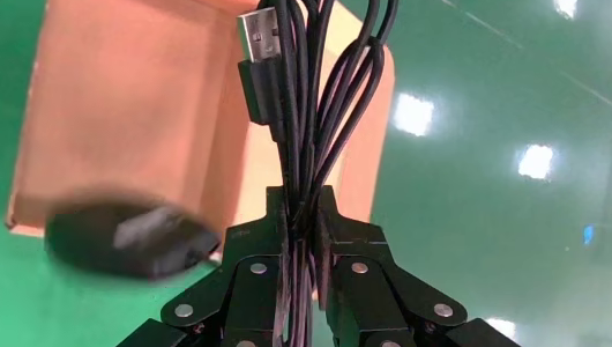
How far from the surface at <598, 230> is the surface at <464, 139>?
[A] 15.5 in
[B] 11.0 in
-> [A]
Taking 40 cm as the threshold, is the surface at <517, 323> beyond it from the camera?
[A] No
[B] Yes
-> [B]
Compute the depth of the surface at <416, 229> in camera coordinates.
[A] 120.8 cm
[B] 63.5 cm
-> [B]
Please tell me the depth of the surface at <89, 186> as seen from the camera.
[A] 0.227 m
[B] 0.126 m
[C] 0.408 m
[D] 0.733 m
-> [C]
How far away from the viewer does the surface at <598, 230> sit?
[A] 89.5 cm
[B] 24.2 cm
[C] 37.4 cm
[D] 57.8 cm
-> [A]
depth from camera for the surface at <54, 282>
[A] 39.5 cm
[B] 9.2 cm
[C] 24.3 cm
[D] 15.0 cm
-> [A]
